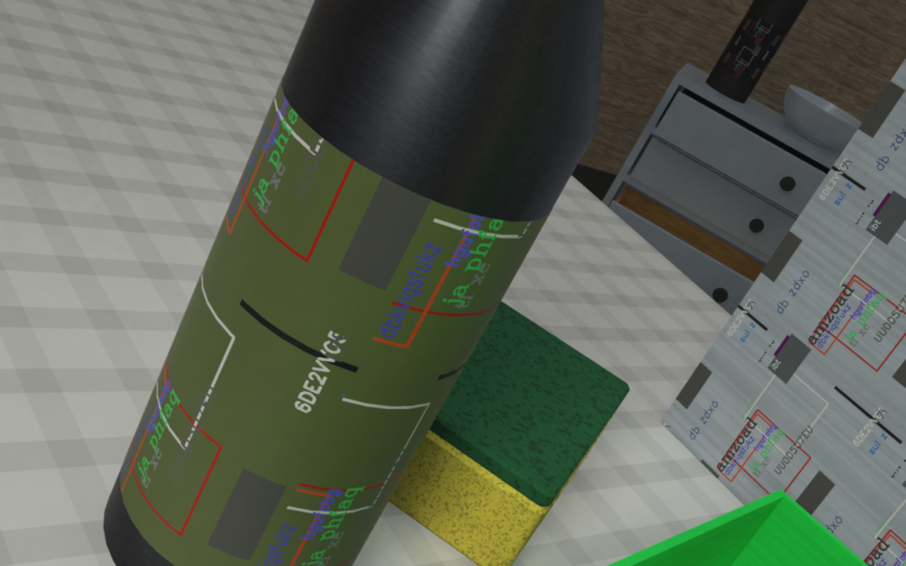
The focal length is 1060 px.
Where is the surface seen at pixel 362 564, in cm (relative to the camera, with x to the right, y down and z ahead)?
(-2.7, 8.3, 31.3)

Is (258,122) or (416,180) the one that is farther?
(258,122)

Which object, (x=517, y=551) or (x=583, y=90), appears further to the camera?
(x=517, y=551)

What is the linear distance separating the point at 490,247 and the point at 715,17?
316.6 centimetres

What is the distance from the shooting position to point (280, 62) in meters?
0.673

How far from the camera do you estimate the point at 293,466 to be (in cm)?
24.3

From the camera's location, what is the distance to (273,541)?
9.99 inches

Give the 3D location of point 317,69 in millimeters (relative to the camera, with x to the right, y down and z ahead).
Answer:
(-28, -44, 217)

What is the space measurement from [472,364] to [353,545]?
0.353 feet

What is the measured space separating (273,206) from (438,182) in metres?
0.038

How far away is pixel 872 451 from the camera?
16.23 inches

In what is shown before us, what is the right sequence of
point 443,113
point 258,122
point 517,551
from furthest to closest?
point 258,122 > point 517,551 > point 443,113

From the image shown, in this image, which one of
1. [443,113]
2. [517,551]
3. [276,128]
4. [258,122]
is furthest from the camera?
[258,122]

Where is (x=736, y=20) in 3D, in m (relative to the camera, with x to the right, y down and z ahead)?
(0.865, -0.800, 3.229)

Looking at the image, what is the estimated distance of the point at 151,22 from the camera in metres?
0.627

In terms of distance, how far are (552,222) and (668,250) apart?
4.424 feet

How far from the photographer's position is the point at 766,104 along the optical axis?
3483 millimetres

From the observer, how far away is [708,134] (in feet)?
6.446

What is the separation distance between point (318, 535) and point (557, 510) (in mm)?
146

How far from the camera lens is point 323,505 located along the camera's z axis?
0.826ft

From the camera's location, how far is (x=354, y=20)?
0.689 ft

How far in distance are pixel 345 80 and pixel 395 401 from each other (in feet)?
0.243
